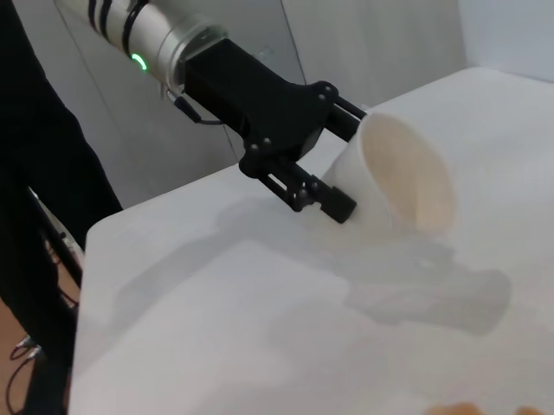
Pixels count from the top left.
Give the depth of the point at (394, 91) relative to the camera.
Approximately 146.5 cm.
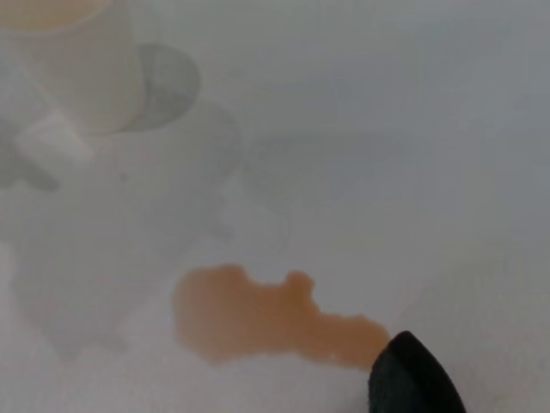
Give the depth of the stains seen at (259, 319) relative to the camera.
Approximately 25.4 cm.
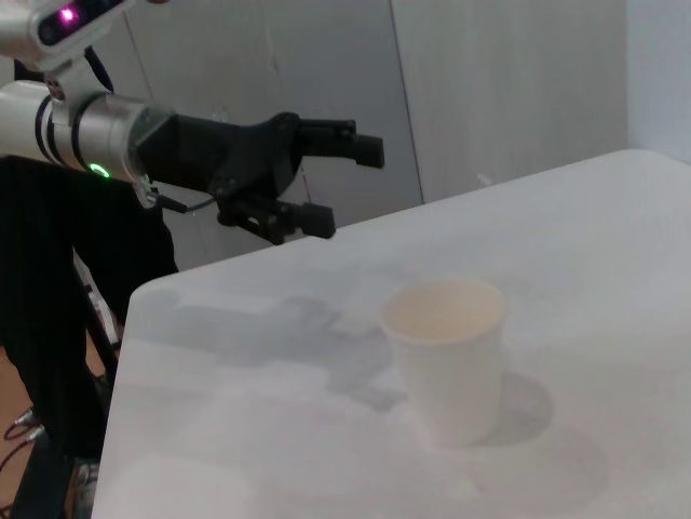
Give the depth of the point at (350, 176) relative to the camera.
Approximately 216.1 cm.
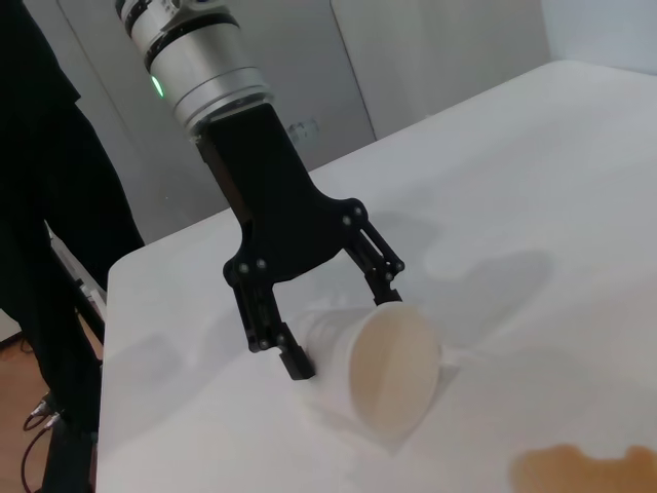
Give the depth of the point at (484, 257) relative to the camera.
Approximately 48.2 cm.
